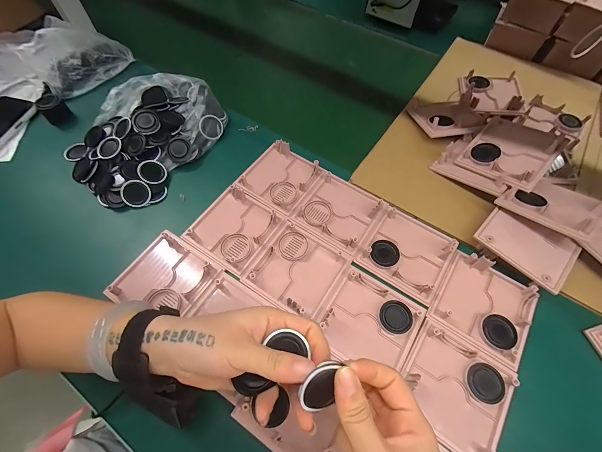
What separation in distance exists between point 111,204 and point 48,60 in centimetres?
36.7

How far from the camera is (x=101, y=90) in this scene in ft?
1.852

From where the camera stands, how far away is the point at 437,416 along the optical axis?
0.296 m

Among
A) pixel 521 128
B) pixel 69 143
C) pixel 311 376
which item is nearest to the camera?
pixel 311 376

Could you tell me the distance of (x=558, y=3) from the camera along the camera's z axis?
0.541 meters

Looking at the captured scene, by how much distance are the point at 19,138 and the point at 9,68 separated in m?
0.175

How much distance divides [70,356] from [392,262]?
0.361 metres

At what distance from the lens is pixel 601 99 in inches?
21.77

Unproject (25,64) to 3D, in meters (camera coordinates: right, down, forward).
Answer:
(-0.519, -0.304, 0.538)

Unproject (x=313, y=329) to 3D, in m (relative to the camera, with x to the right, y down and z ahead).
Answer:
(0.010, 0.083, 0.229)

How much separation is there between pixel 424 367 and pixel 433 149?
33.5 centimetres

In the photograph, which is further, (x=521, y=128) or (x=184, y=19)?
(x=184, y=19)

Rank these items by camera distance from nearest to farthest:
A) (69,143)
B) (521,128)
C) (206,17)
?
(521,128), (69,143), (206,17)

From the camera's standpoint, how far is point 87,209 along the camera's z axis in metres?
0.433

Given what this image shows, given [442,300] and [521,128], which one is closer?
[442,300]

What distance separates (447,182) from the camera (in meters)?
0.447

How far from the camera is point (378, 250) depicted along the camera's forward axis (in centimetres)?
38.5

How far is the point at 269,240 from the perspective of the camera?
0.397 meters

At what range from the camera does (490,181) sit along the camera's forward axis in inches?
16.40

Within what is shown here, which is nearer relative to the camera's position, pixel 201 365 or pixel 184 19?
pixel 201 365

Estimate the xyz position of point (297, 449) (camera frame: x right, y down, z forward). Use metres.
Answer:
(-0.004, 0.223, 0.285)

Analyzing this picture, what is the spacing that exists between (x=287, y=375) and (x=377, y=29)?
0.812 m

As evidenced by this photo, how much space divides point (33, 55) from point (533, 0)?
3.173ft
